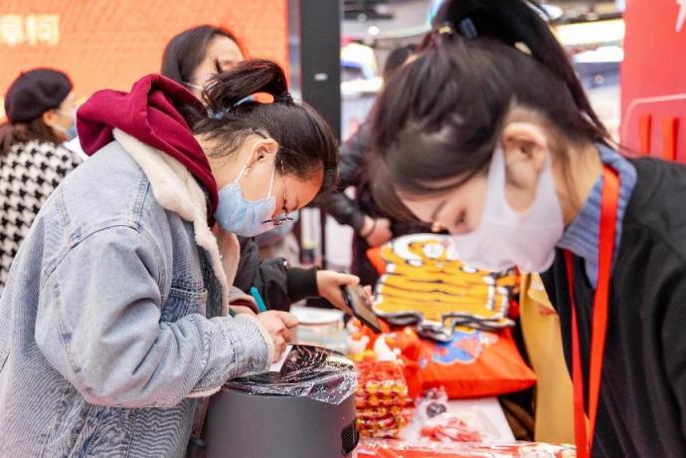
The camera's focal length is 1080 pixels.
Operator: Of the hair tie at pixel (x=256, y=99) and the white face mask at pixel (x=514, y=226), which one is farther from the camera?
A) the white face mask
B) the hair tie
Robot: B
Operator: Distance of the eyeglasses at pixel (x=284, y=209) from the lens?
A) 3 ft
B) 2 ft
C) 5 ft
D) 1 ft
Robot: C
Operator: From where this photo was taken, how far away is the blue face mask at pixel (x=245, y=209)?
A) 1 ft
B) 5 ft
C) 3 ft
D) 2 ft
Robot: B
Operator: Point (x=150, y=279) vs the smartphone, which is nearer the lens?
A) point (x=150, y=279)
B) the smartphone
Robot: A
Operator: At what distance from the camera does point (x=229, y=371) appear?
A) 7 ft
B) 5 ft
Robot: B
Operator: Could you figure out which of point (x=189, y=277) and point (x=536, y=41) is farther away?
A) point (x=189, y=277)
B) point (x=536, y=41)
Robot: A
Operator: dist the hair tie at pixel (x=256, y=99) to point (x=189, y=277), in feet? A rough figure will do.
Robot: 1 ft
